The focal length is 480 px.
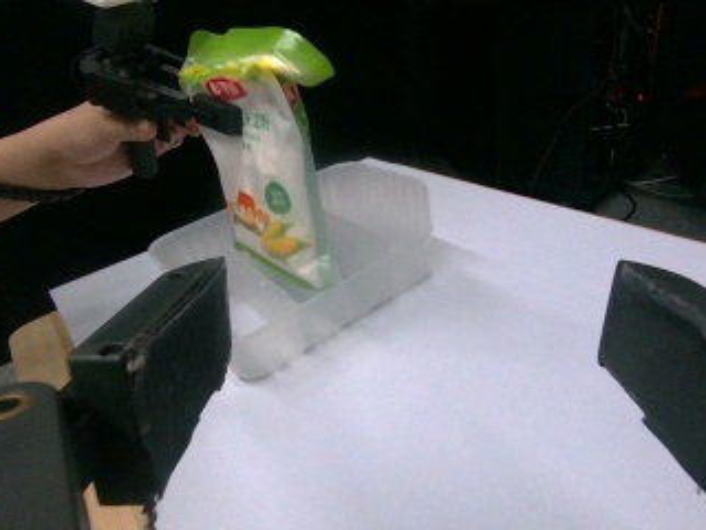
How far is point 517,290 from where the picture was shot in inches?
17.02

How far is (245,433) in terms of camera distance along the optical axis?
0.34 m

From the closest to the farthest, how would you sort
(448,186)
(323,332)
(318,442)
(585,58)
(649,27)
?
1. (318,442)
2. (323,332)
3. (448,186)
4. (585,58)
5. (649,27)

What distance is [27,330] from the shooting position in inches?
21.30

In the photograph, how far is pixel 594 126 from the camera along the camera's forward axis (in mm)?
1702

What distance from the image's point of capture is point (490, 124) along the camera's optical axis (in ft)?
5.50

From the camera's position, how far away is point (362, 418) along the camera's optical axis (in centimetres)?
33.9

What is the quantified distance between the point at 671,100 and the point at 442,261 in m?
1.90

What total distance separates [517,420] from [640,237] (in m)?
0.27

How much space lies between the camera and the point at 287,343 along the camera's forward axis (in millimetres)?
387

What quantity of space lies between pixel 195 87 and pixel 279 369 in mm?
232

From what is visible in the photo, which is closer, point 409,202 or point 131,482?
point 131,482

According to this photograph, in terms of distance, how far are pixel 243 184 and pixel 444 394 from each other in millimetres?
225

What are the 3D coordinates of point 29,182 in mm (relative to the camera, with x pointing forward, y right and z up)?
(426, -283, 73)

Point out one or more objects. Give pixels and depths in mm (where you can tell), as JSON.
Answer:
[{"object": "clear tray", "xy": [365, 248]}, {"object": "pouch", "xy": [270, 166], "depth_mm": 354}]

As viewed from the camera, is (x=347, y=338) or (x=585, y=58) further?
(x=585, y=58)

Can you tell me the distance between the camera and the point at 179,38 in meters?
1.19

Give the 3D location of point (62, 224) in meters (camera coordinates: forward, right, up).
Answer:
(1.260, -0.752, 0.106)
